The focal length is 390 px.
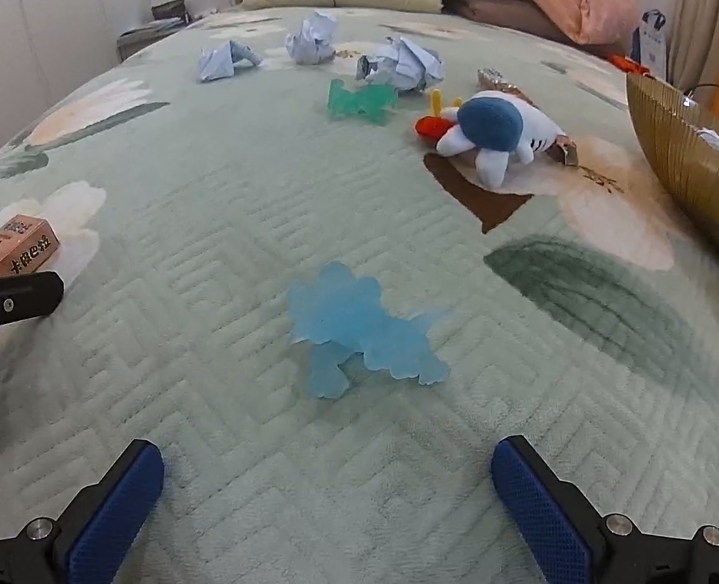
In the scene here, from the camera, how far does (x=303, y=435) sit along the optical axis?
10.0 centimetres

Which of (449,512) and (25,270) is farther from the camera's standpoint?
(25,270)

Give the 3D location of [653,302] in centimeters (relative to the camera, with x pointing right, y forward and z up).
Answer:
(13.5, 14.3, -0.1)

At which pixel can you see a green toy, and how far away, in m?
(362, 100), 0.238 m

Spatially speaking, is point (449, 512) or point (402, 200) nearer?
point (449, 512)

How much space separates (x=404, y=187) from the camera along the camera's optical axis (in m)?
0.184

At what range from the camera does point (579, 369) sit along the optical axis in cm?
11.8

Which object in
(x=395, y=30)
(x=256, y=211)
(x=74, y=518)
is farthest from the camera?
(x=395, y=30)

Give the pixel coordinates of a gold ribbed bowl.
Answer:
(715, 197)

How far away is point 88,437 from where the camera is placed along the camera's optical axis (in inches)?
3.62

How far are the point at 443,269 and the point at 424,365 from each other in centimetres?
4.7

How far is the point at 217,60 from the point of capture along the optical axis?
30.3 centimetres

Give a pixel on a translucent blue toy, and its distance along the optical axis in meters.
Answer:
(358, 333), 0.108 meters

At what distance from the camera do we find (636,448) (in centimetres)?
9.8

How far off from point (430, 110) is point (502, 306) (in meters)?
0.184

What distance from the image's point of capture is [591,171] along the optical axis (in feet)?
0.742

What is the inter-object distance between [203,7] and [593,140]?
190.9 centimetres

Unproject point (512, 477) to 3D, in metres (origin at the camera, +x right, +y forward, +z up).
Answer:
(0.039, 0.085, -0.045)

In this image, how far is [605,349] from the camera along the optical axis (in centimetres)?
12.4

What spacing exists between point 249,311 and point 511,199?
5.47 inches
